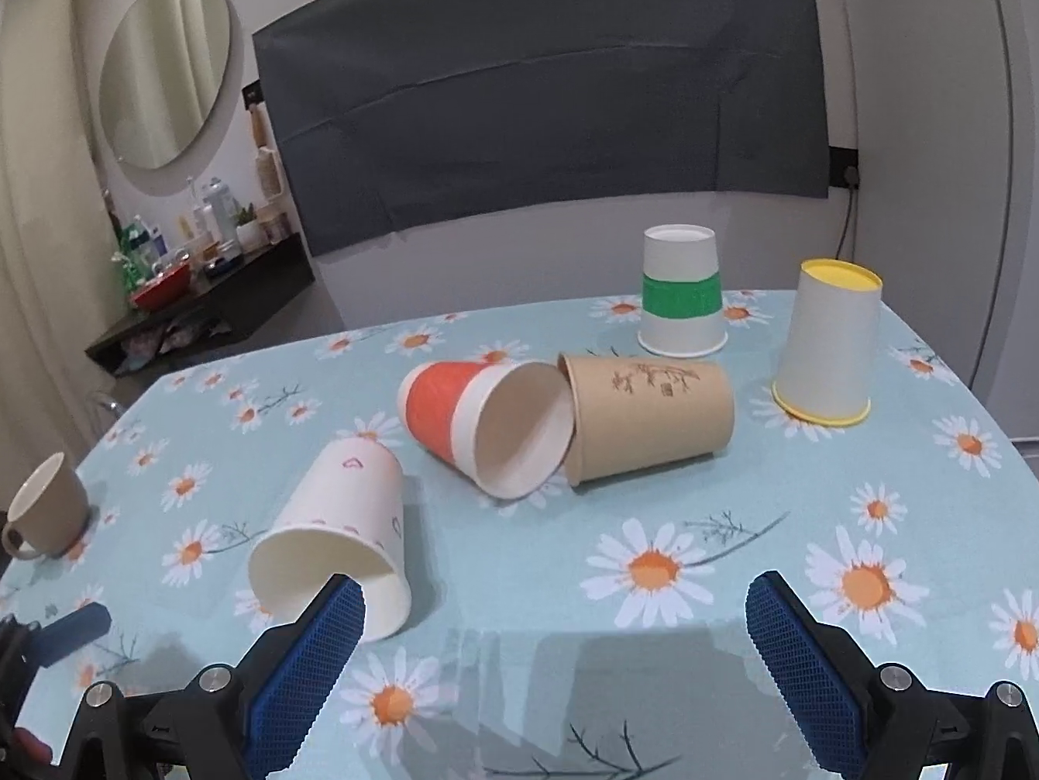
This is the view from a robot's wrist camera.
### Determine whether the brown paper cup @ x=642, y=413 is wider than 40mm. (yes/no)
Yes

